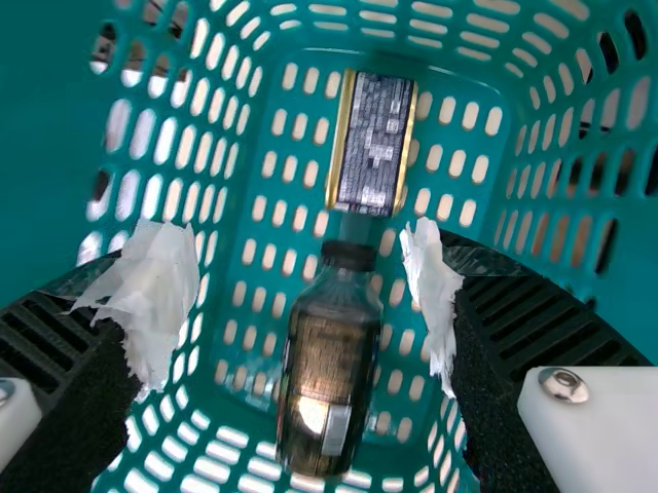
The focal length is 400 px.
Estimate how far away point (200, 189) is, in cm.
27.5
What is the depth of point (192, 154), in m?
0.257
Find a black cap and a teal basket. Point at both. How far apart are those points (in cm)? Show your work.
Black cap: at (348, 256), depth ≈ 27.2 cm
Teal basket: at (211, 103), depth ≈ 26.2 cm
Offset in the image plane ≈ 13.5 cm
Depth offset = 27.2 - 26.2 = 1.0 cm
Total distance = √(offset in the image plane² + depth offset²) = √(13.5² + 1.0²) = 13.5 cm
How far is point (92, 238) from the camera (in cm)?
20.1
